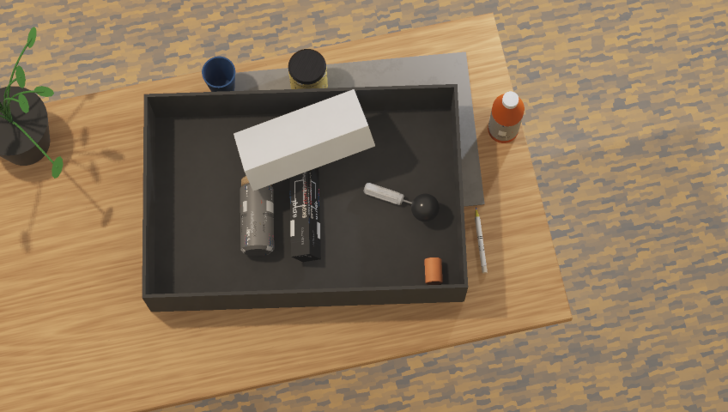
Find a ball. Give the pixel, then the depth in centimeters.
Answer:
(425, 207), 288.7 centimeters

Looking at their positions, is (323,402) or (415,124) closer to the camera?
(415,124)

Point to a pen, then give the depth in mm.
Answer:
[481,243], 2930 mm

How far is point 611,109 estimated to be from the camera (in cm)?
401.1

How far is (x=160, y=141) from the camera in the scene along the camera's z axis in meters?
2.997

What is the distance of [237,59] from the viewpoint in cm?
405.5

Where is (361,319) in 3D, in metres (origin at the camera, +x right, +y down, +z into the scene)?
(-0.004, 0.217, 2.899)

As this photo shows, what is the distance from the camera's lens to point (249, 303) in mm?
2859

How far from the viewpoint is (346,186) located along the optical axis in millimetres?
2969

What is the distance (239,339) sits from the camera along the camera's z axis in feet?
9.479

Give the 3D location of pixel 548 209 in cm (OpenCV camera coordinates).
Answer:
(47.7, 1.0, 393.3)

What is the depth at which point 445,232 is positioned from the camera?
294.2cm

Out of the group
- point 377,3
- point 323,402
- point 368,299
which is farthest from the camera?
point 377,3

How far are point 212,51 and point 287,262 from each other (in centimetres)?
127.6

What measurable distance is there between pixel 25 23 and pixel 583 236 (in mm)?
1594

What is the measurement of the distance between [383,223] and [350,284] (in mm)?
137

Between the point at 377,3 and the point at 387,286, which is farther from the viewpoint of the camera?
the point at 377,3

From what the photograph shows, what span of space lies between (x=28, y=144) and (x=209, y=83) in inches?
14.81

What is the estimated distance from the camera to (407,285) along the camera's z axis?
9.554ft
